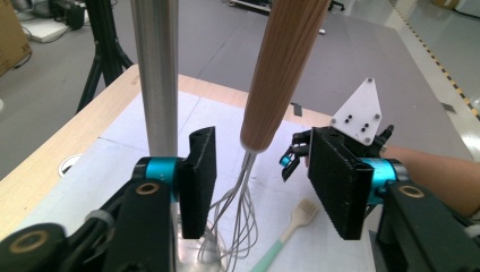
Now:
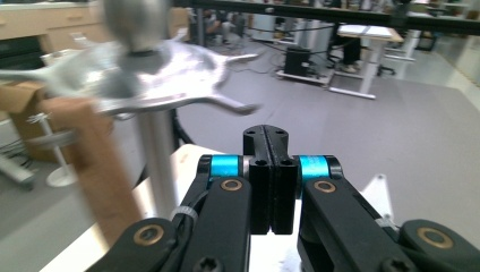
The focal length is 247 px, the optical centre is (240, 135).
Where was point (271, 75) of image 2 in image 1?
[222, 1]
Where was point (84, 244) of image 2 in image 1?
[22, 175]
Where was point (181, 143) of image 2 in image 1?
[125, 71]
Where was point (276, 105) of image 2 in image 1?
[228, 35]
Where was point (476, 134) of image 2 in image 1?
[403, 71]
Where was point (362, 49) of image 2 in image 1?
out of view
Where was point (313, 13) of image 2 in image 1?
out of view
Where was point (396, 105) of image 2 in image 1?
[343, 42]
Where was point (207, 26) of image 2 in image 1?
out of view
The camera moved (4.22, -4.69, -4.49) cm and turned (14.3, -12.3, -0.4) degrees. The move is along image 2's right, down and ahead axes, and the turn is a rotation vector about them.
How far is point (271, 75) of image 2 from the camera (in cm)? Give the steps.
In image 1: (222, 1)
Lens distortion: small
Corrected for the turn = (222, 1) rotated by (-14.3, 12.3, 0.4) degrees = (275, 72)
Disparity in x = 275 − 271 = 4 px, too small to triangulate
Depth ≈ 334.2 cm
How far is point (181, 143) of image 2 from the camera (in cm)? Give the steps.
In image 1: (125, 71)
Lens distortion: small
Corrected for the turn = (125, 71) rotated by (-14.3, 12.3, 0.4) degrees = (187, 136)
Disparity in y = 136 − 143 = -7 px, too small to triangulate
Depth ≈ 154.3 cm
